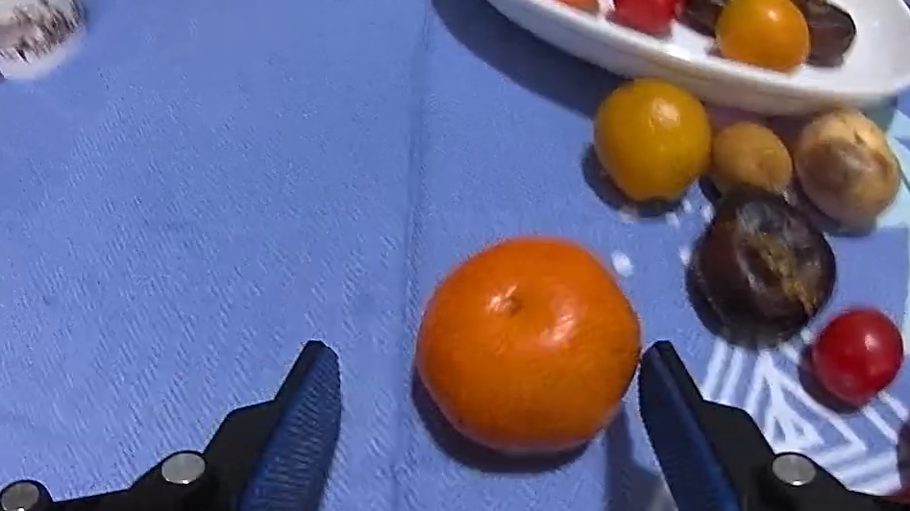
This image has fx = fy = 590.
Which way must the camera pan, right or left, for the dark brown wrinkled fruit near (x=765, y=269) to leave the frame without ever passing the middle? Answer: Left
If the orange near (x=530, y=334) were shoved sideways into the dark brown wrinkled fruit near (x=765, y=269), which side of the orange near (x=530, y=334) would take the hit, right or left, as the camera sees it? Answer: Right
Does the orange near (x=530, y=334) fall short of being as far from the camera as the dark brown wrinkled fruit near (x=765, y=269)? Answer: Yes
